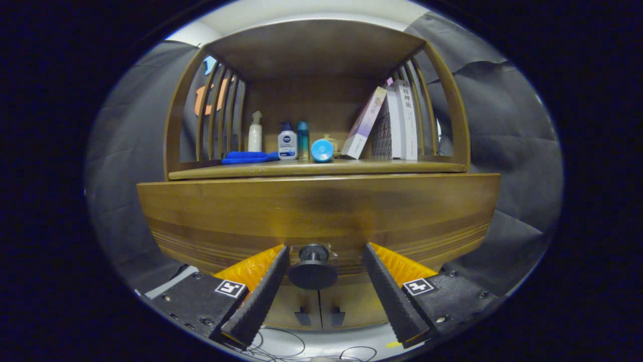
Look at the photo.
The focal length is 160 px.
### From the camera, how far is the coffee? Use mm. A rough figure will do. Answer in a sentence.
The camera can't see the coffee from here.

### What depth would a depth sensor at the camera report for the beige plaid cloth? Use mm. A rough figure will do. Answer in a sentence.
I don't see a beige plaid cloth.

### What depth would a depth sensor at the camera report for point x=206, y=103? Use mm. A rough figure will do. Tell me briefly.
About 249 mm.

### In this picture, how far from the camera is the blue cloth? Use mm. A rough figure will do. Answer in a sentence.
The camera is 391 mm from the blue cloth.

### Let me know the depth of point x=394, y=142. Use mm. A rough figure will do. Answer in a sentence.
I'd say 377 mm.

